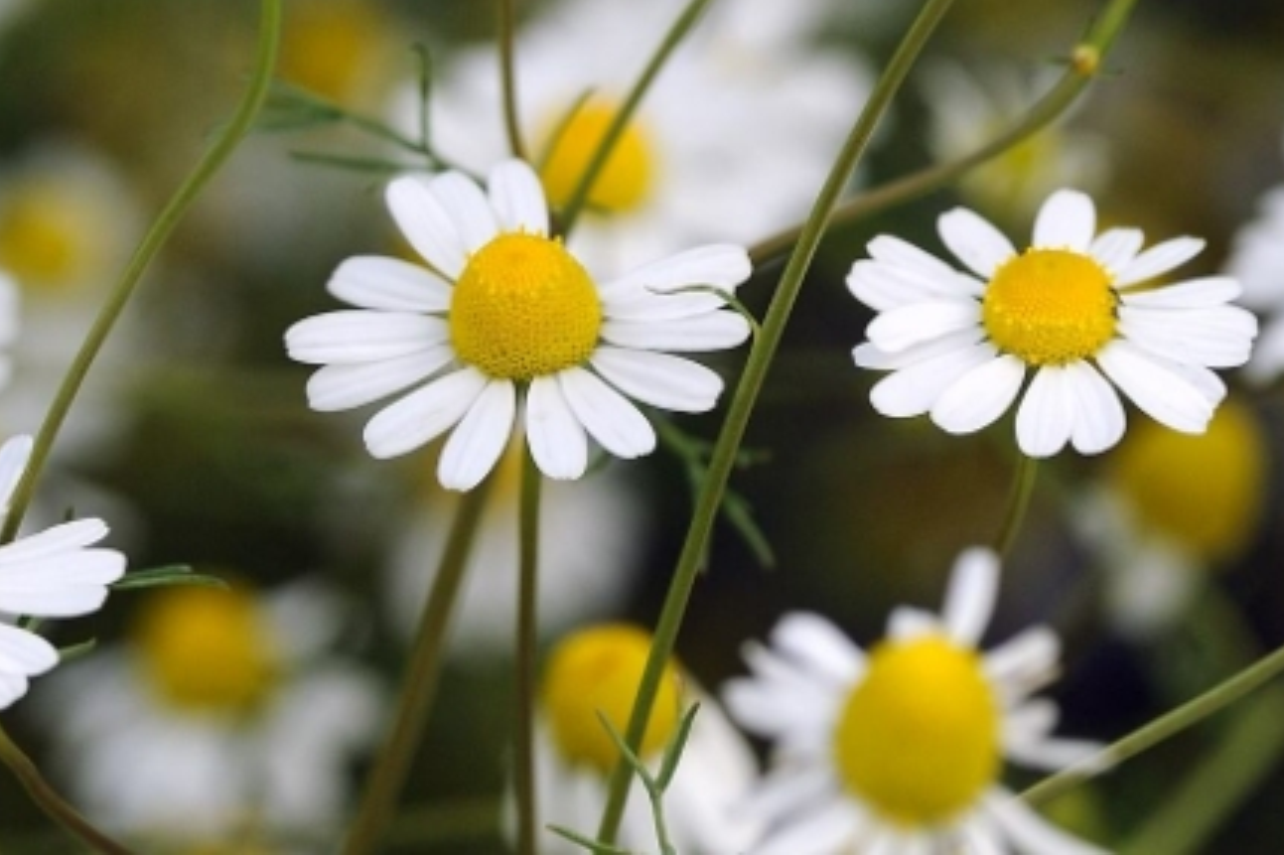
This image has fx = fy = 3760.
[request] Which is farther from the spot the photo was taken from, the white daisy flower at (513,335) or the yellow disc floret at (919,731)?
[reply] The yellow disc floret
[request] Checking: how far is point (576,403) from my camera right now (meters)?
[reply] 0.164 meters
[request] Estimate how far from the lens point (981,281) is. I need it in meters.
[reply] 0.170 meters
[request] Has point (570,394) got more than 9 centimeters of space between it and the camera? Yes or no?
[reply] Yes
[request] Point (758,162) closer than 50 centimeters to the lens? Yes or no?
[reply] Yes
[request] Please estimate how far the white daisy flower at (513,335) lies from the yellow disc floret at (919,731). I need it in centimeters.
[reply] 4.3 centimeters
